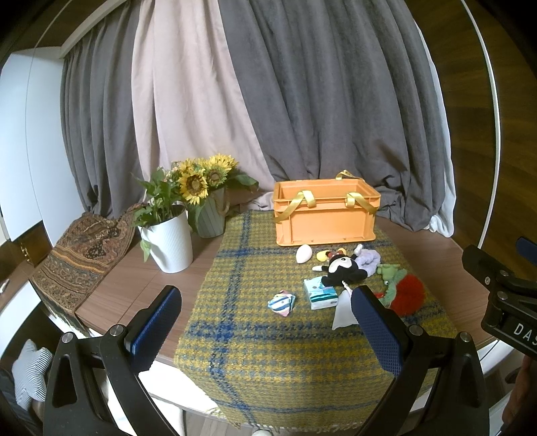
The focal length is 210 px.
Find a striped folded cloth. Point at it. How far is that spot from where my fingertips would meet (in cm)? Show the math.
Where the fingertips would meet: pixel (266, 281), depth ≈ 13.1 cm
Striped folded cloth: pixel (282, 302), depth ≈ 35.7 cm
Forward = object depth − fingertip depth = 35.7 − 13.1 = 22.6 cm
Right of the fingertips ≈ 2.9 cm
Down from the fingertips ≈ 10.0 cm
Distance = √(forward² + right² + down²) = √(22.6² + 2.9² + 10.0²) = 24.9 cm
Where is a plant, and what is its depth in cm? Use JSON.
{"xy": [169, 241], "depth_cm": 47.6}
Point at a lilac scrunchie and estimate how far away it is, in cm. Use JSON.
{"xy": [368, 260], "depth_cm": 41.3}
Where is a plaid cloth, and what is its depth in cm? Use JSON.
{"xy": [269, 342], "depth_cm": 30.9}
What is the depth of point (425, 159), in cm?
45.7
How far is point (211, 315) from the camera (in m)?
0.372
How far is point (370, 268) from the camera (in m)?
0.412
